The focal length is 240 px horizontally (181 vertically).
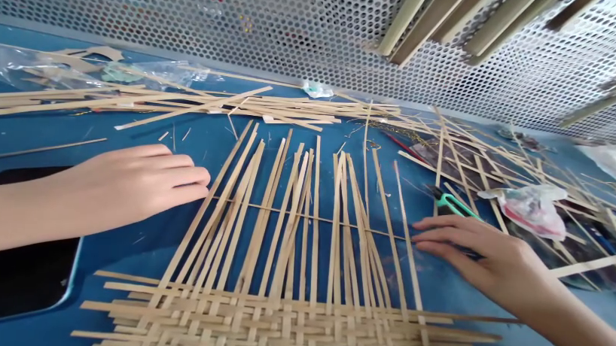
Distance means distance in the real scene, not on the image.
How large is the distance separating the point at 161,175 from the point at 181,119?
17.4 centimetres

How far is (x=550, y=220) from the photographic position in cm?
34.9

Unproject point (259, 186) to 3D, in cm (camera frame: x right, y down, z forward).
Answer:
(-5.5, 2.0, 26.1)

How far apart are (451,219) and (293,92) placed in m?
0.35

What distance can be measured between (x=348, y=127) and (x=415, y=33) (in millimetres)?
201

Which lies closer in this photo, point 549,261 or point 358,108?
point 549,261

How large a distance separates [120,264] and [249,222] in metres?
0.11

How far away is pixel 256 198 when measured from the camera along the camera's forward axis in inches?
9.82

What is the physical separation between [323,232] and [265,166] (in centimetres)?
11.8

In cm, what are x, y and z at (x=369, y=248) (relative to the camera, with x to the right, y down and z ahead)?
(6.0, 9.9, 24.7)

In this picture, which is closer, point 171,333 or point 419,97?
point 171,333

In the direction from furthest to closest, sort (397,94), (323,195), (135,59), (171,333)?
1. (397,94)
2. (135,59)
3. (323,195)
4. (171,333)

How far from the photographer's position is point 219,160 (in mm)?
266

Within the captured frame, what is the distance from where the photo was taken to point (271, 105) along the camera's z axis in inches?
14.33

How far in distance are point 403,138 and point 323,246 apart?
0.29 meters

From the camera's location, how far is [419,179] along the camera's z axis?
1.156 feet

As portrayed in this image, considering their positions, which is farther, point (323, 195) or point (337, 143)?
point (337, 143)

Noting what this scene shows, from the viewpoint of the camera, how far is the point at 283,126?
13.59 inches

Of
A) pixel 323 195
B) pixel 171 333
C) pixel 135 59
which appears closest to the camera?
pixel 171 333

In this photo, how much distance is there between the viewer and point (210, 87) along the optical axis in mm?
366

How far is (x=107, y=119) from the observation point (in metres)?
0.26

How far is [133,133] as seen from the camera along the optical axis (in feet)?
0.85

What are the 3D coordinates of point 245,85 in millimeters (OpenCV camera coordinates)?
(-112, -207, 404)
